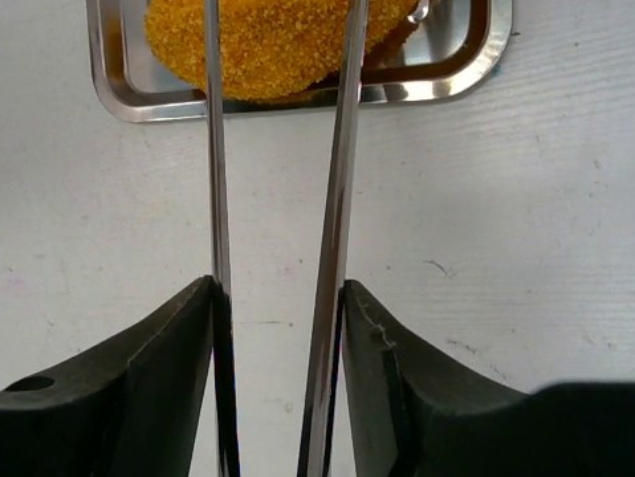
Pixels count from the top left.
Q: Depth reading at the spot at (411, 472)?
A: ~6.2 cm
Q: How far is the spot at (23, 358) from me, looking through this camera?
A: ~42.1 cm
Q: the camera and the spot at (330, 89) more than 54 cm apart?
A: No
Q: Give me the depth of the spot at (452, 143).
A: ~27.1 cm
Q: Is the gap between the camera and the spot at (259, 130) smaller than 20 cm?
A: No
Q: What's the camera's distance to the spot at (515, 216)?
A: ~26.5 cm
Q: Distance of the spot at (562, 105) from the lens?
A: ~24.9 cm
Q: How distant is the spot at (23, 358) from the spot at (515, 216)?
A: ~39.3 cm
